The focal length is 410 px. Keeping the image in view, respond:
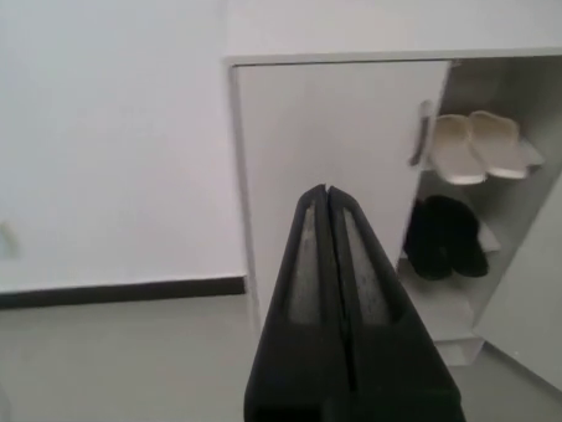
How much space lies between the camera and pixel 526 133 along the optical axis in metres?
0.66

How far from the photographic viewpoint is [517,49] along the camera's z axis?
41.8 centimetres

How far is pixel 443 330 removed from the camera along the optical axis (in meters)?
0.84

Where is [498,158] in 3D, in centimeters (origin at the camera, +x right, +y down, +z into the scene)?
(31.6, -7.7, 58.2)

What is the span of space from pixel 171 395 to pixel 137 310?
0.788 feet

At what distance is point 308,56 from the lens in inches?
15.60

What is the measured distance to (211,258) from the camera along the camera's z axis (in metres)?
0.98

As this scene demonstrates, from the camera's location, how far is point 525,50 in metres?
0.42

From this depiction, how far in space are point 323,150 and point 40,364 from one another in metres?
0.87

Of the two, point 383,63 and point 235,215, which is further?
point 235,215

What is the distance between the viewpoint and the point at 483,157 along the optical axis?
58.5cm

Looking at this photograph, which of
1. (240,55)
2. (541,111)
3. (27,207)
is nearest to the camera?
(240,55)

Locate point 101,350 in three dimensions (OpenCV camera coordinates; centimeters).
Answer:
(-41.8, 32.6, 95.9)

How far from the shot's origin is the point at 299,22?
0.46 m

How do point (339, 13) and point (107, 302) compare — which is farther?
point (107, 302)

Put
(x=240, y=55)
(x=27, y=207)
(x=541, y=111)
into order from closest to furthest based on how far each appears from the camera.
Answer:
(x=240, y=55) < (x=541, y=111) < (x=27, y=207)

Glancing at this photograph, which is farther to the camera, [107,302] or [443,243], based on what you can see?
[107,302]

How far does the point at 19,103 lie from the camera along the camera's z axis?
2.291 ft

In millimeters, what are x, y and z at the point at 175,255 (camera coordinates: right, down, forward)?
(-245, 103, 965)

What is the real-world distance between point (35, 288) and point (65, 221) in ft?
0.83

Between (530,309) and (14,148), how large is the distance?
970 millimetres

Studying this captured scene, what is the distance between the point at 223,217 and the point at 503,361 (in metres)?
0.73

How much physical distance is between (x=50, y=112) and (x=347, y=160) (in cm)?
53.5
